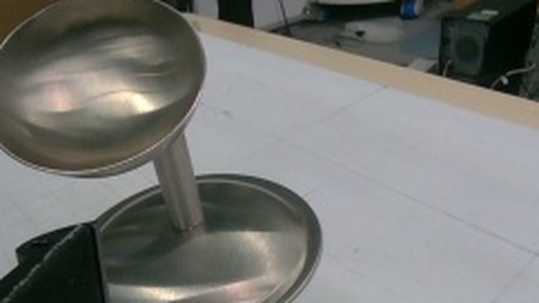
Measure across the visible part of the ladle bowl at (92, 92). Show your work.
Physical span ~ 8.8 cm
Opposite edges: (35, 165), (153, 1)
Span in the image = sqrt((153 - 35)**2 + (165 - 1)**2) = 202 px
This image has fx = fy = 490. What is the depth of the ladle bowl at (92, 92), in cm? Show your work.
Distance = focal length * physical span / span in the image = 490 * 8.8 / 202 = 21.3 cm
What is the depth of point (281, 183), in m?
0.326
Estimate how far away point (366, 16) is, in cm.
282.2
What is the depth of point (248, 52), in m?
0.549
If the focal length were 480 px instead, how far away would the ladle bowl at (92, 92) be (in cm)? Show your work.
Distance = focal length * physical span / span in the image = 480 * 8.8 / 202 = 20.9 cm
